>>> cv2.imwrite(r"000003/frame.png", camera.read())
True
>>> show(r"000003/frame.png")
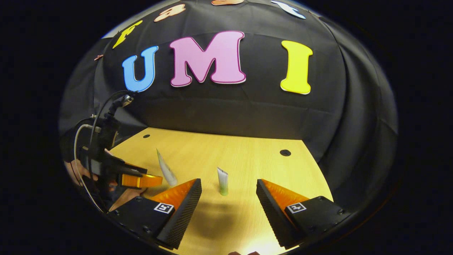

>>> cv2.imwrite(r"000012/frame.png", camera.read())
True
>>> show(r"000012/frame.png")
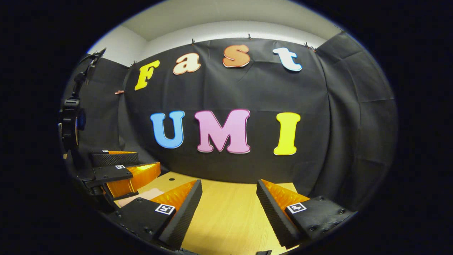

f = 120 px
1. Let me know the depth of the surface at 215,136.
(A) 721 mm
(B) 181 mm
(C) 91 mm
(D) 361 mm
(A) 721 mm
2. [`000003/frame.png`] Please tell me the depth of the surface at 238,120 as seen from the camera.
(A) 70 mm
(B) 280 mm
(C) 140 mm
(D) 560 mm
(D) 560 mm
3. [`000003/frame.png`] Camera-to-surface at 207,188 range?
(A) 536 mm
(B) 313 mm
(B) 313 mm
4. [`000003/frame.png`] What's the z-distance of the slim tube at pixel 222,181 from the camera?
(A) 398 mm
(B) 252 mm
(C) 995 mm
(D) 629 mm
(B) 252 mm
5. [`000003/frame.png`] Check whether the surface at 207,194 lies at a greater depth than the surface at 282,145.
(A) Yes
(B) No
(B) No
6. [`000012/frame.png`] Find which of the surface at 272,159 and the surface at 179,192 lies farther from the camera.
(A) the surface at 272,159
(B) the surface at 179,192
(A) the surface at 272,159
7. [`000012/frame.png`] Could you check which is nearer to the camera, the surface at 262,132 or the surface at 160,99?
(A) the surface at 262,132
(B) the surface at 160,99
(A) the surface at 262,132
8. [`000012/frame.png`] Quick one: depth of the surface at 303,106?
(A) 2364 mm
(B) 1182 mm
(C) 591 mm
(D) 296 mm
(C) 591 mm
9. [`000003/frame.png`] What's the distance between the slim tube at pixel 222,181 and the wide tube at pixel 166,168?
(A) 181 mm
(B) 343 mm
(A) 181 mm
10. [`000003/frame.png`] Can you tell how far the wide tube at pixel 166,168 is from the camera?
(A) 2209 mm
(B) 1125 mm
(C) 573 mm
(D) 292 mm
(D) 292 mm
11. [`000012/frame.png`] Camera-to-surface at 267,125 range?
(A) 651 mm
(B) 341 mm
(A) 651 mm
